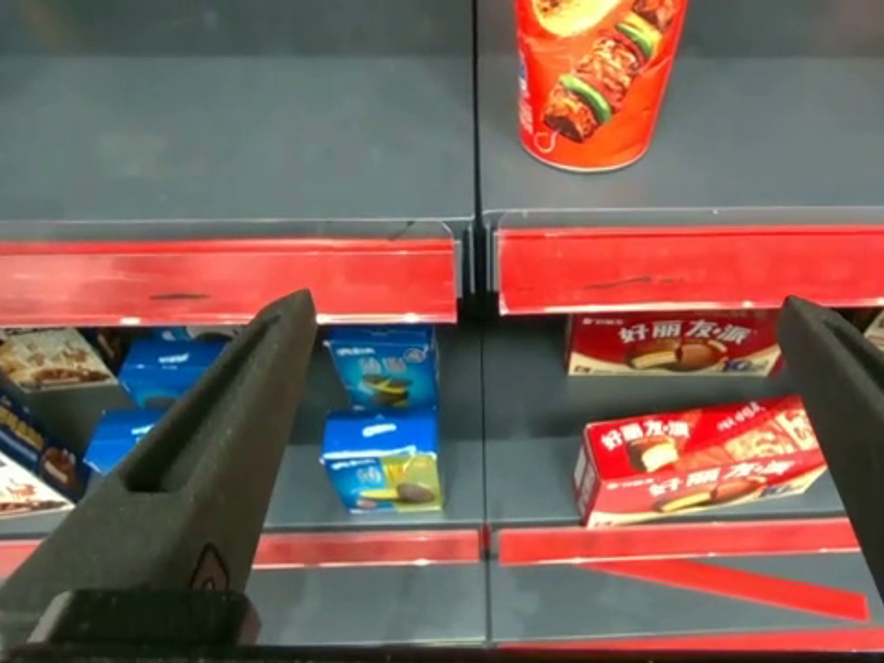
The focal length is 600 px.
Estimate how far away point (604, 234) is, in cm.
29.7
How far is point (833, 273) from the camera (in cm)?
30.5
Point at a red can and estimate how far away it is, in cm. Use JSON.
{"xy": [597, 45], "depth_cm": 27.4}
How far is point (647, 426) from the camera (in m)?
0.550
